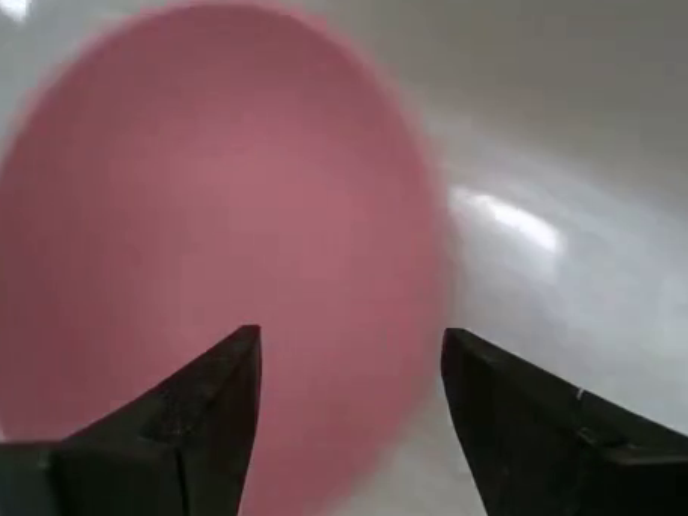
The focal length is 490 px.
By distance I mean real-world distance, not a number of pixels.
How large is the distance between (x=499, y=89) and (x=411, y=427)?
12.0 centimetres

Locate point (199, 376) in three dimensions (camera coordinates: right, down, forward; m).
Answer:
(-0.024, 0.019, 0.077)

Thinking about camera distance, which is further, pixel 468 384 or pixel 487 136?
pixel 487 136

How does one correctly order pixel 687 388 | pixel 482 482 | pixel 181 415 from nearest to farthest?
pixel 181 415 → pixel 482 482 → pixel 687 388

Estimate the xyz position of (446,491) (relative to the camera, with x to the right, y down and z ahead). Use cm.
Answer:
(3.2, 7.5, 15.7)

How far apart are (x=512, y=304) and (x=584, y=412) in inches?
3.74

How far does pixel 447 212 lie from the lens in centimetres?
17.2

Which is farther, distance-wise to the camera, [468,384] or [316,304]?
[316,304]

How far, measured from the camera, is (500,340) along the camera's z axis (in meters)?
0.160

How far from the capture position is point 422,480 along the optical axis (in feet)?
0.524

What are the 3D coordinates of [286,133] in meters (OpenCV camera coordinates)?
(-0.023, -0.048, 0.188)

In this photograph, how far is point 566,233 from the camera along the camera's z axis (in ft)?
0.525

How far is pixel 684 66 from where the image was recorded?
0.159m

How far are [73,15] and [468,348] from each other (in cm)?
26.5

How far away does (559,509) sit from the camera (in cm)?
6.8

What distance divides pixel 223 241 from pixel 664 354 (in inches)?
5.96

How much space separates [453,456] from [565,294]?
6.2 centimetres

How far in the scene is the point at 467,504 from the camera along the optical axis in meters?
0.155

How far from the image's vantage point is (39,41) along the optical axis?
247 millimetres

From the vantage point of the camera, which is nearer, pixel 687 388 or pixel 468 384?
pixel 468 384

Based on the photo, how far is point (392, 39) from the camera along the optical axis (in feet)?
0.620

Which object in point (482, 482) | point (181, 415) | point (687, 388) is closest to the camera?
point (181, 415)
